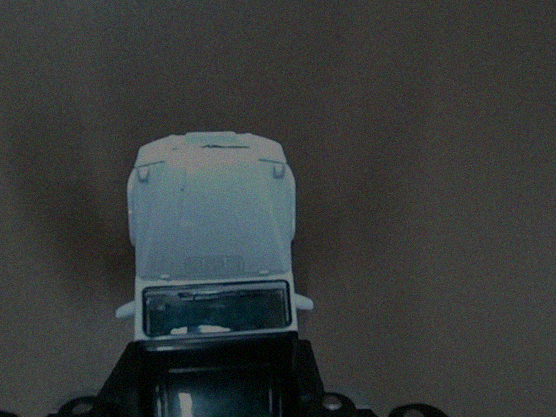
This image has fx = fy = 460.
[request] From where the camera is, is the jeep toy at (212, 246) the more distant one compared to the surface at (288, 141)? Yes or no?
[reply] No
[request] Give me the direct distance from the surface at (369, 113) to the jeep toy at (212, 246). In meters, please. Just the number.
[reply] 0.078
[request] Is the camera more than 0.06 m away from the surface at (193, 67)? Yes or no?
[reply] Yes
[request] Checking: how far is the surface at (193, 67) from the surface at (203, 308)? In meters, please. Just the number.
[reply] 0.080
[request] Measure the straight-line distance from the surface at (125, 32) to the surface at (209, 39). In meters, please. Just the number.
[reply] 0.028
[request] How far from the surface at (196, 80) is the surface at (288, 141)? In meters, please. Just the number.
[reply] 0.039
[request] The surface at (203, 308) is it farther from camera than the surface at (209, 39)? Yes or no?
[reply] No
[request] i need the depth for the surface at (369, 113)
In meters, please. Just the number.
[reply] 0.168
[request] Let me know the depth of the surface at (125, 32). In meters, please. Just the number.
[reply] 0.145
